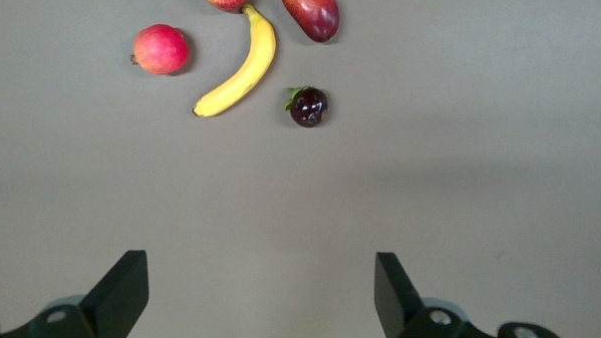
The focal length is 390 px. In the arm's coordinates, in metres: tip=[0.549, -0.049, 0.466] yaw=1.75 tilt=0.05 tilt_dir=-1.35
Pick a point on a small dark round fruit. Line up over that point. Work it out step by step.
Small dark round fruit: at (308, 106)
Spot straight below the gripper: (294, 137)
Gap right in the picture ≈ 0.022 m
Gap up in the picture ≈ 0.054 m
Picture right, in the arm's axes = (cos(yaw), sin(yaw)) = (cos(1.75), sin(1.75)) = (-0.178, 0.984)
Picture up, in the arm's axes = (-sin(yaw), cos(yaw)) = (-0.984, -0.178)
Move = gap right * picture right + gap up * picture up = 0.022 * (-0.178, 0.984) + 0.054 * (-0.984, -0.178) = (-0.057, 0.012) m
New position = tip + move = (0.549, -0.049) + (-0.057, 0.012) = (0.492, -0.037) m
Distance to move = sqrt((-0.057)^2 + 0.012^2) = 0.058 m
Already lined up (within 0.02 m)? 0.058 >= 0.02, so no
